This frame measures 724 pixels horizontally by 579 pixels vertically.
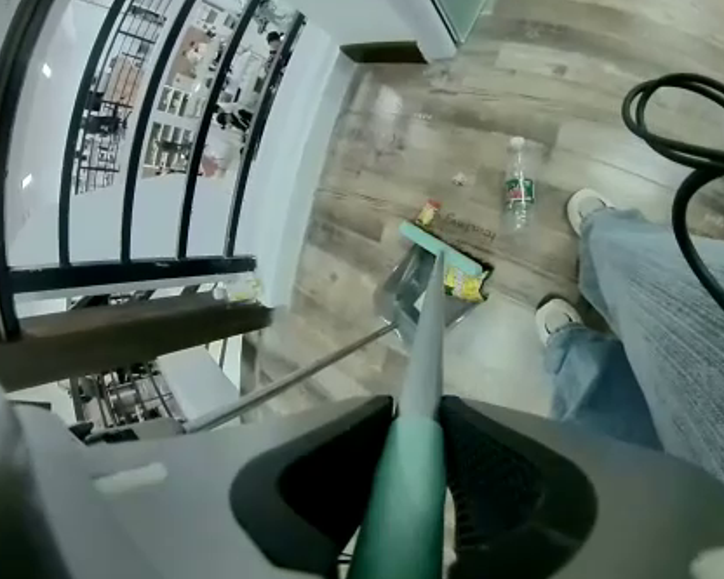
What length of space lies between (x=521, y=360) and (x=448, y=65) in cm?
93.1

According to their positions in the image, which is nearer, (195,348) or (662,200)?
(662,200)

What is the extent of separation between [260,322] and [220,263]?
340 millimetres

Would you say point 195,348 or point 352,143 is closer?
point 352,143

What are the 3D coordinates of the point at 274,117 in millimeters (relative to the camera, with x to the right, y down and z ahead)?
(-389, -695, 973)

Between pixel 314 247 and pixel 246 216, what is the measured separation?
1.108 ft

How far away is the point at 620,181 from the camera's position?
0.414 metres

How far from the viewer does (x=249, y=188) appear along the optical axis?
3.572 feet

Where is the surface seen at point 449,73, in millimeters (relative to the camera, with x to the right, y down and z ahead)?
(241, -671, 636)

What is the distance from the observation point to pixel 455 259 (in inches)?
23.88

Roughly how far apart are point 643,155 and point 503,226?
419 millimetres

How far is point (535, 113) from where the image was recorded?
1.687ft

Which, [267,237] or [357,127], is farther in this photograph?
[267,237]

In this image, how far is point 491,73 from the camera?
0.562 meters

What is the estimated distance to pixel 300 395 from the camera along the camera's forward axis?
1.219 metres

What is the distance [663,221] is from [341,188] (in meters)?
0.989

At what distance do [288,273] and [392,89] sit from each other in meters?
0.803

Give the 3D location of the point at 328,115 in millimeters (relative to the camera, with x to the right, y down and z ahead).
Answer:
(-150, -643, 887)

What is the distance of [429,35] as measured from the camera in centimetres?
55.1

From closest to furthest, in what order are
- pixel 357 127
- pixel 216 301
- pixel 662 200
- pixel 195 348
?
pixel 662 200 → pixel 357 127 → pixel 216 301 → pixel 195 348

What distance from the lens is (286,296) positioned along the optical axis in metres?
1.145

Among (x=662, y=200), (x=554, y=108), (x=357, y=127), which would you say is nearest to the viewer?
(x=662, y=200)

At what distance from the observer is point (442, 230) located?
0.719 metres
